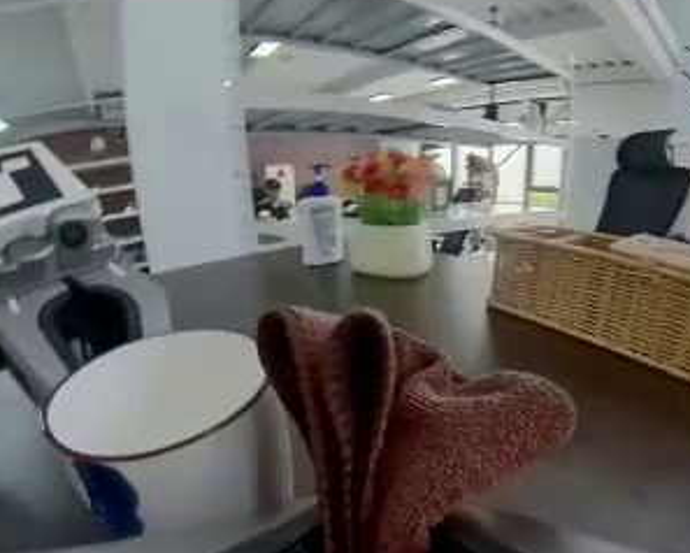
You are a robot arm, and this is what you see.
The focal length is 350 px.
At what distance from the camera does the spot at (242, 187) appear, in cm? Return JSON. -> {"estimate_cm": 91.5}
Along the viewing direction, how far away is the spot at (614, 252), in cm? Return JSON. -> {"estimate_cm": 27.4}
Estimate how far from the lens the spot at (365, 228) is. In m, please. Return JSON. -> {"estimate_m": 0.543}
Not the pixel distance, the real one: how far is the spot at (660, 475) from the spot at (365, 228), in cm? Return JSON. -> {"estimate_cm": 47.4}
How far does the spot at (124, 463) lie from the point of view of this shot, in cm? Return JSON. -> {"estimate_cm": 7.6}
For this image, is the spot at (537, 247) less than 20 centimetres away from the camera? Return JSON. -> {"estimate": false}
